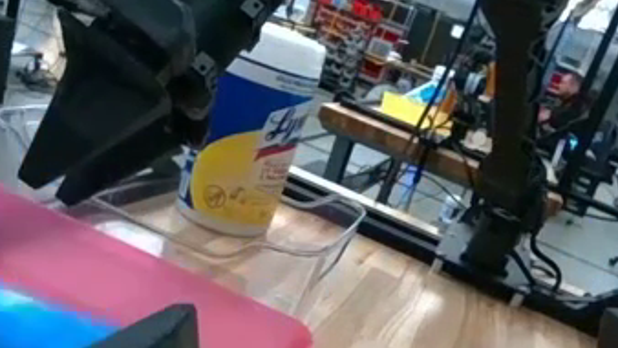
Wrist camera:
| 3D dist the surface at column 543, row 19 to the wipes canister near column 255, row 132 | 0.303 m |
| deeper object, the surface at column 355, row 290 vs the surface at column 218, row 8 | The surface at column 355, row 290 |
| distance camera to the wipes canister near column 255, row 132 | 0.634 m |
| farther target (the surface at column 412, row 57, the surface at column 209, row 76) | The surface at column 412, row 57 |
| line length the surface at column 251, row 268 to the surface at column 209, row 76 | 0.303 m |
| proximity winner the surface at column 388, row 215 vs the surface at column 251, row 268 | The surface at column 251, row 268 |
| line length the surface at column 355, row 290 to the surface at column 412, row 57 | 4.166 m |
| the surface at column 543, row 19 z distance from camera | 0.543 m |
